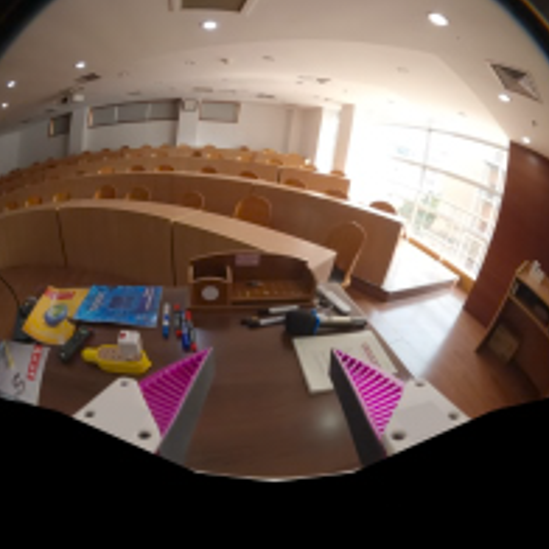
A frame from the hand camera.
(1) Is it the point at (93, 348) or the point at (379, 127) that's closer to the camera?
Solution: The point at (93, 348)
(2) Is it the point at (396, 144) or the dark worktop at (256, 410) that's closer to the camera?
Solution: The dark worktop at (256, 410)
(3) Is it the point at (334, 172) or the point at (144, 303) that's closer to the camera?
Solution: The point at (144, 303)
(4) Is it the point at (427, 107) or the point at (390, 74) that's closer to the camera?
Solution: The point at (390, 74)
(5) How distant is the point at (390, 74) from the point at (396, 144)?
Solution: ~3.05 m
(6) What's the as-the-crow-flies distance from the dark worktop at (256, 410) to the point at (144, 303)?
Solution: ~0.47 m
